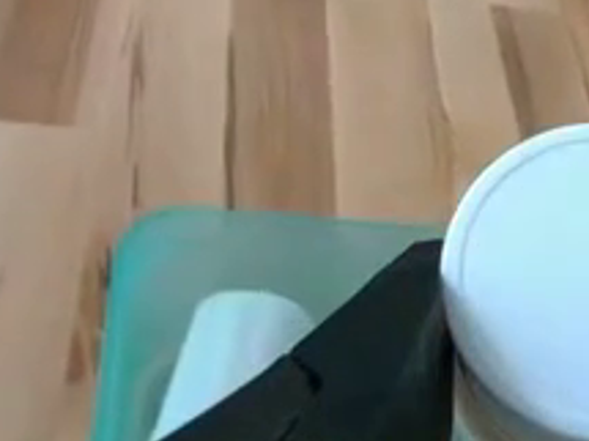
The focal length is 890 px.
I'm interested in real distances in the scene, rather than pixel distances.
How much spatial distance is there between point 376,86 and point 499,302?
33.5 cm

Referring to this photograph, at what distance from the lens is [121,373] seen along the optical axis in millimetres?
252

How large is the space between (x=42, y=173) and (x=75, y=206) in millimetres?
19

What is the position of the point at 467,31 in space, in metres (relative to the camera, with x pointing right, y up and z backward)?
(0.088, 0.098, -0.452)

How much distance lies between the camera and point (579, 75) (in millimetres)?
445

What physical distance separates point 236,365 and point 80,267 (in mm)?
89

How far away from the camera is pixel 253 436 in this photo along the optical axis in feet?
0.21

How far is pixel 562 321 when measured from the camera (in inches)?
3.40

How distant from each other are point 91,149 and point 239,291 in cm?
11.0

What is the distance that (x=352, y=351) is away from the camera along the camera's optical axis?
7.8cm

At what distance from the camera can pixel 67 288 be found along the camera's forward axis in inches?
13.02

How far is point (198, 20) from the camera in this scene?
0.42 metres

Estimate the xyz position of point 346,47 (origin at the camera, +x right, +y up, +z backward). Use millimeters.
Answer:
(25, 82, -428)

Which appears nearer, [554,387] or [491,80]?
[554,387]

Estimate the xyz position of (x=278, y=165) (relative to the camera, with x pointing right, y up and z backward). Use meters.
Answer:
(-0.005, 0.023, -0.378)

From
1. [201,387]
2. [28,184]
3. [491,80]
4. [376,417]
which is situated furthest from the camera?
[491,80]

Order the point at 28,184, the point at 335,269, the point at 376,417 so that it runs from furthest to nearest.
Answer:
the point at 28,184, the point at 335,269, the point at 376,417

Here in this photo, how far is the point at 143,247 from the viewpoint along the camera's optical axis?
26.5 centimetres

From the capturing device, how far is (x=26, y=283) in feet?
1.08

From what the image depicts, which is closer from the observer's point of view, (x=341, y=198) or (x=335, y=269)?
(x=335, y=269)

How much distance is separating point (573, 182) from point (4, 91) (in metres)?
0.32

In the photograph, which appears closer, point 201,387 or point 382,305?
point 382,305

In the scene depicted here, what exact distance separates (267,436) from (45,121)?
1.071 feet
